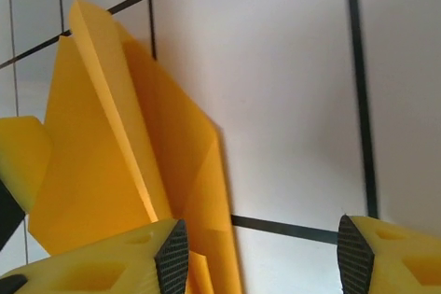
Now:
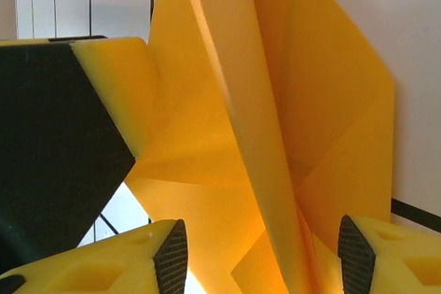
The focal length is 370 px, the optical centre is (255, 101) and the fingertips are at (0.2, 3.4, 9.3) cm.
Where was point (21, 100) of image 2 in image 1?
out of view
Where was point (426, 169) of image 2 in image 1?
[244, 189]
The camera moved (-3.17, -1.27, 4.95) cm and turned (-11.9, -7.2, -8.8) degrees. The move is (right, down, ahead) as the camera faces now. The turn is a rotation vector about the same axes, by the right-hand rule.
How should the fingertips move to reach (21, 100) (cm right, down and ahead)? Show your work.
In image 1: out of view, so can't triangulate
Estimated depth ~ 7.8 cm
Right of the camera = (x - centre x) * depth / focal length = (21 - 255) * 7.8 / 370 = -4.9 cm
Down from the camera = (y - centre y) * depth / focal length = (100 - 101) * 7.8 / 370 = 0.0 cm
From the fingertips = (right, down, depth) - fingertips = (-4.9, 0.0, 7.8) - (0.2, 3.4, 9.3) = (-5.1, -3.4, -1.5) cm
Between the fingers? no
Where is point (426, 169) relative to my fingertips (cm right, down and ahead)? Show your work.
In image 1: (244, 189)
Lens distortion: small
Without the rotation = (244, 189) rotated by (11.9, 7.2, 8.8) degrees = (283, 112)
Parallax in x = 283 - 426 = -143 px
Pixels from centre = 283 - 255 = 28 px
Depth = (focal length * move right - pixels from centre * move ahead) / parallax = (370 * (-3.17) - 28 * 4.95) / (-143) = (-1172.9 - 138.6) / (-143) = -1311.5 / (-143) = 9.2 cm
Right of the camera = (x - centre x) * depth / focal length = (426 - 255) * 9.2 / 370 = 4.3 cm
Down from the camera = (y - centre y) * depth / focal length = (169 - 101) * 9.2 / 370 = 1.7 cm
From the fingertips = (right, down, depth) - fingertips = (4.3, 1.7, 9.2) - (0.2, 3.4, 9.3) = (4.1, -1.7, -0.1) cm
Between the fingers? maybe
